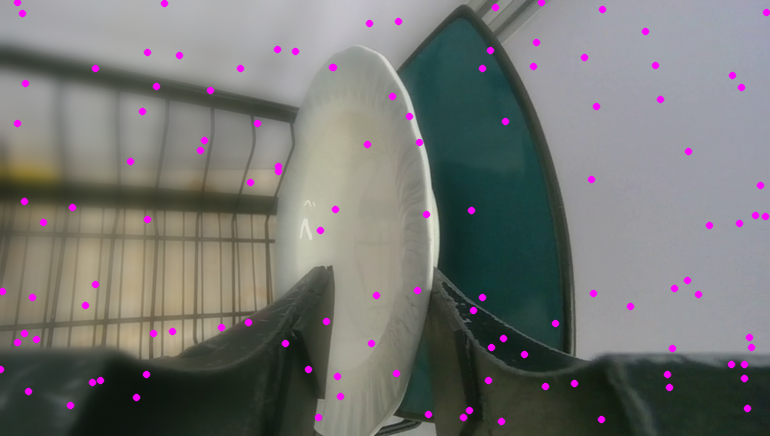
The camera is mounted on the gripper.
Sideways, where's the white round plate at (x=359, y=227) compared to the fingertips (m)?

left 0.009 metres

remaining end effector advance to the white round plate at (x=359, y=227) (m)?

~0.042 metres

